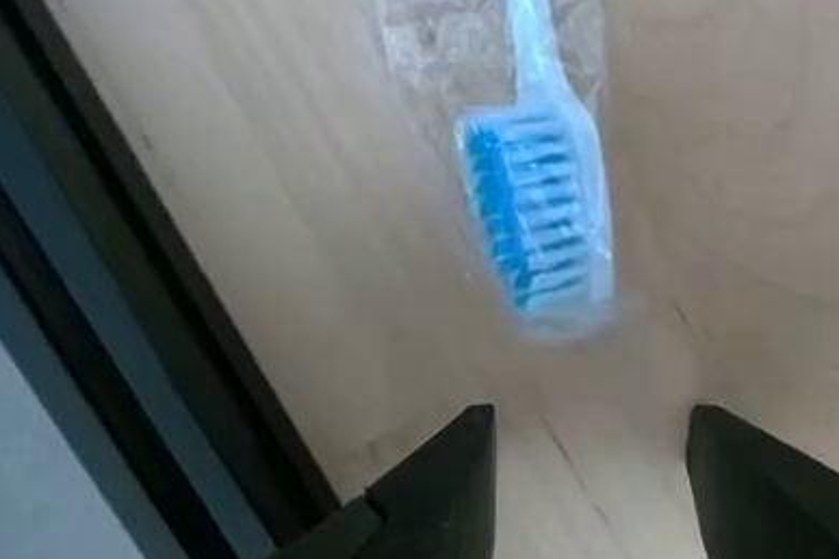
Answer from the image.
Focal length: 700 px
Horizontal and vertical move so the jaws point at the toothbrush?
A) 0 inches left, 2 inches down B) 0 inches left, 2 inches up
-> B
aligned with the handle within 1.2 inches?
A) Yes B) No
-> B
